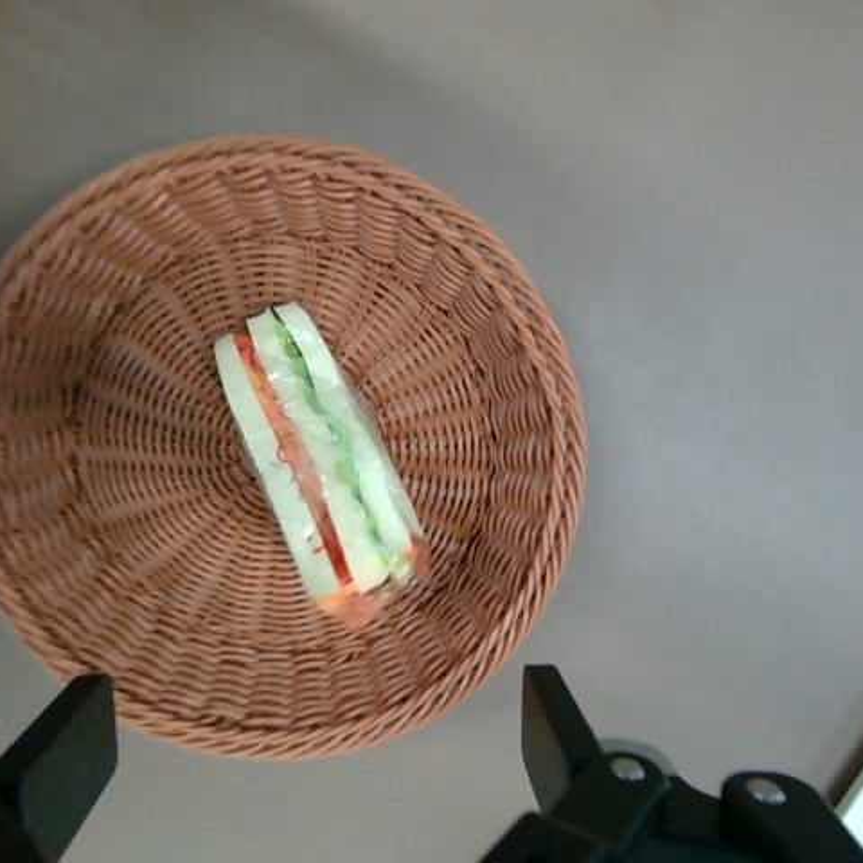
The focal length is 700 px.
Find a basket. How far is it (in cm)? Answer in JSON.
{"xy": [76, 450], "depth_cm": 35.7}
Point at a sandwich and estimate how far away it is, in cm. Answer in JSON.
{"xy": [320, 461], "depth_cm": 27.4}
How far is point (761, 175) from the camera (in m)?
0.362
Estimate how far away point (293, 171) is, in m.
0.303
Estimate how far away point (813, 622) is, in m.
0.404
